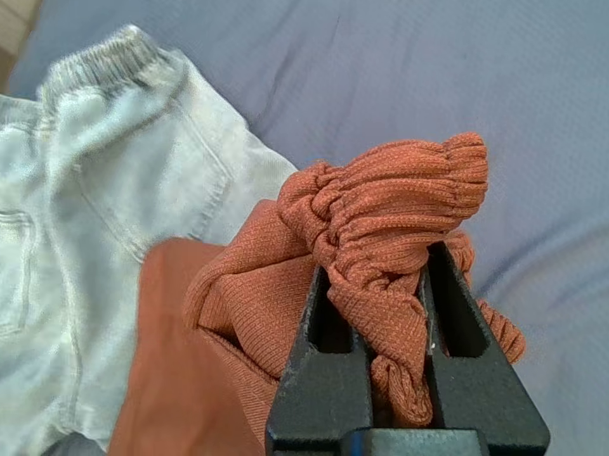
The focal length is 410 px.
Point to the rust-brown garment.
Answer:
(382, 209)

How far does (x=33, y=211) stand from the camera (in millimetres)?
440

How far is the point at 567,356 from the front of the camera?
0.34 m

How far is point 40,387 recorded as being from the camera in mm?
420

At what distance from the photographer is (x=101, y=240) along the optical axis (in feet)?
1.38

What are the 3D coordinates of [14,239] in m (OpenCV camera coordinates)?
(-0.296, 0.012, 0.451)

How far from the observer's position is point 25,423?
42.0 centimetres

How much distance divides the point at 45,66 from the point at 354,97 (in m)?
0.41

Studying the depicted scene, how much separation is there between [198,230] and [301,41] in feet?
0.80

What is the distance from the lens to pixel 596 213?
36.0 centimetres

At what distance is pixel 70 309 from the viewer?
41.7 centimetres

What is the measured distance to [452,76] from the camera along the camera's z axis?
42.0cm

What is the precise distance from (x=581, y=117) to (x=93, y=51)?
1.622 feet

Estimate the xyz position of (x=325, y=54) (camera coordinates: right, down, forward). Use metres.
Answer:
(0.024, -0.196, 0.462)

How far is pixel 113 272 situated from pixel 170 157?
0.13 meters
